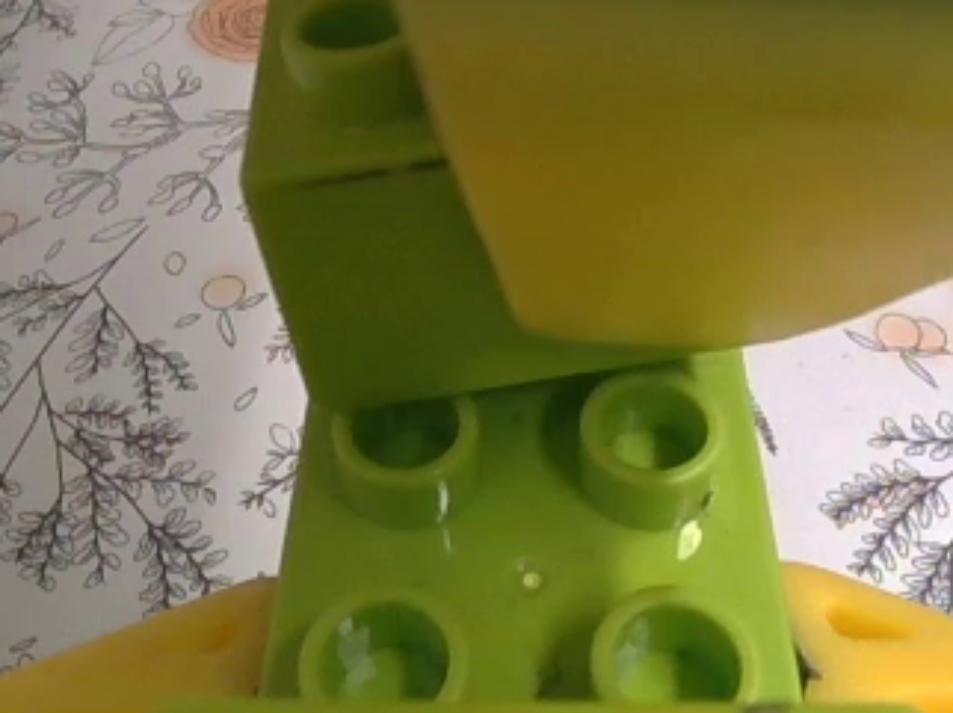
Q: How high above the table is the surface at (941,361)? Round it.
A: Its height is 0 cm.
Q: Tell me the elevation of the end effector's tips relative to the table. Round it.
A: The drop is 8 cm.
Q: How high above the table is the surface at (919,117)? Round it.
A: It's 15 cm up.
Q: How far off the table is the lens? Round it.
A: The camera is at 17 cm.
